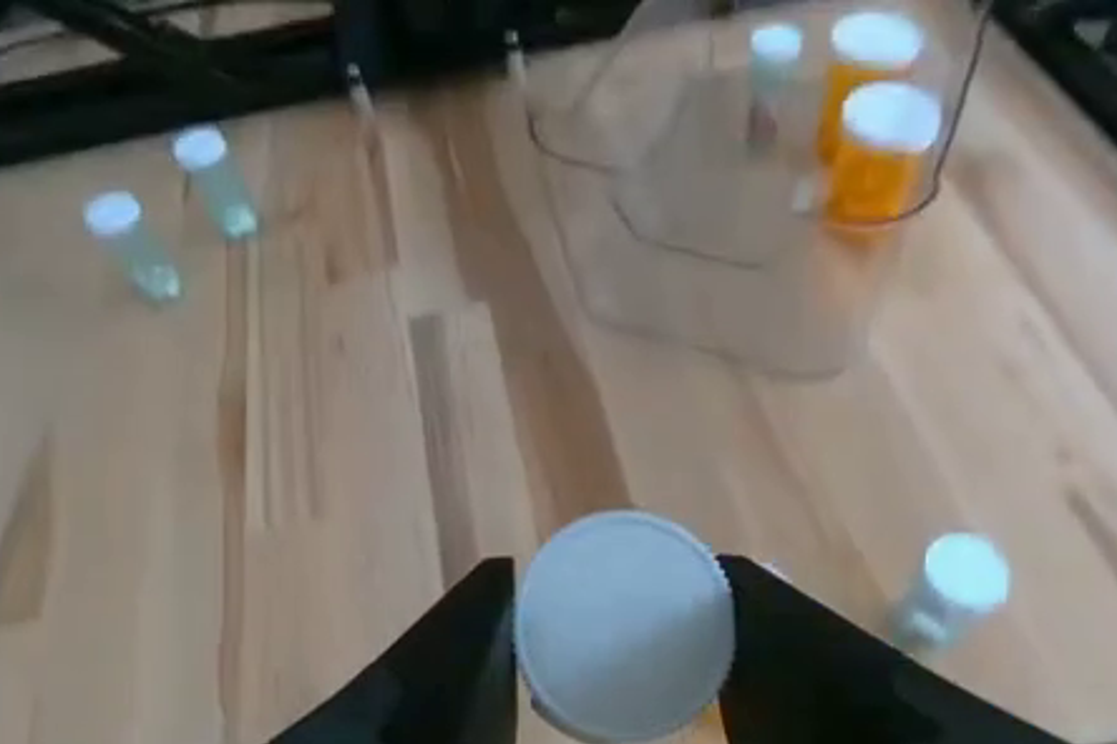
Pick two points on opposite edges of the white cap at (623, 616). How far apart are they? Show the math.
Actual span ≈ 2.6 cm
Endpoints: (623, 514), (623, 740)
Apparent span = 740 - 514 = 226 px
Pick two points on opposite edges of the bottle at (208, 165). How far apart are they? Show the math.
Actual span ≈ 6.3 cm
Endpoints: (190, 129), (243, 234)
Apparent span = √((243 - 190)² + (234 - 129)²) = 118 px
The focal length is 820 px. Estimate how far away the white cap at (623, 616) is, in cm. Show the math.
Distance = focal length · actual span / apparent span = 820 · 2.6 / 226 = 9.4 cm
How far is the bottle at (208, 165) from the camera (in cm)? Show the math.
Distance = focal length · actual span / apparent span = 820 · 6.3 / 118 = 43.8 cm
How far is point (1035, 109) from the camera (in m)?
0.47
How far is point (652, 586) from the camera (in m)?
0.10
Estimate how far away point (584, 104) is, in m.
0.52
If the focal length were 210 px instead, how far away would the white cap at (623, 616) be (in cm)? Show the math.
Distance = focal length · actual span / apparent span = 210 · 2.6 / 226 = 2.4 cm
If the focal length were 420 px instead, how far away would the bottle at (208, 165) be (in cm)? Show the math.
Distance = focal length · actual span / apparent span = 420 · 6.3 / 118 = 22.4 cm
